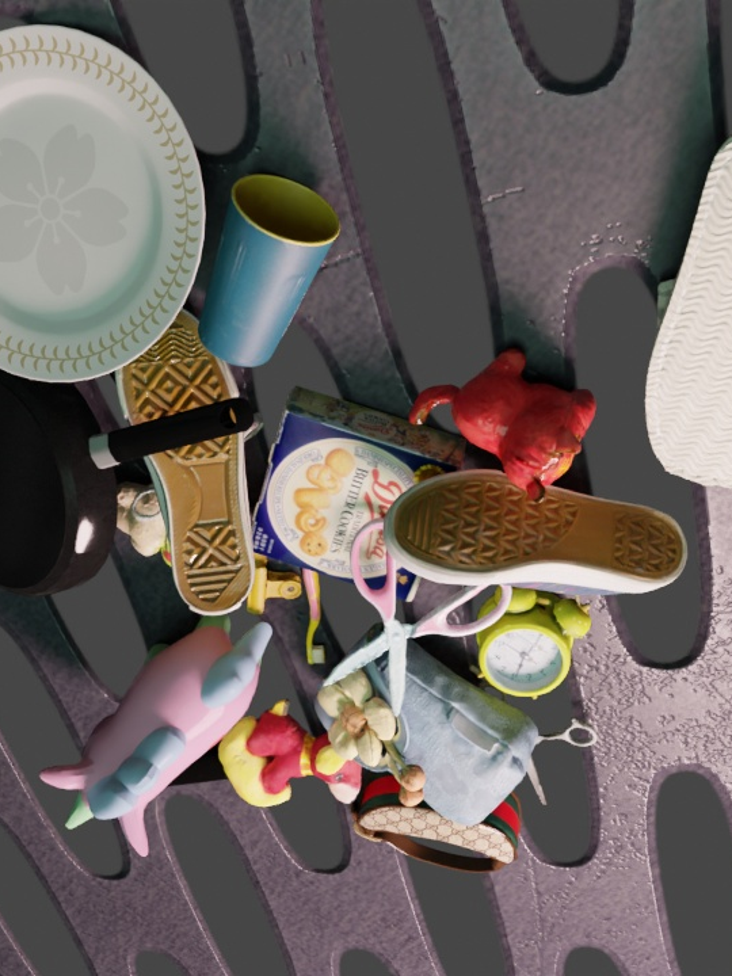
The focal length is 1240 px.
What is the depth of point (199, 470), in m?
0.923
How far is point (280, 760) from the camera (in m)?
1.128
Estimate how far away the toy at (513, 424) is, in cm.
90.4
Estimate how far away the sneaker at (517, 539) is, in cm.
95.7
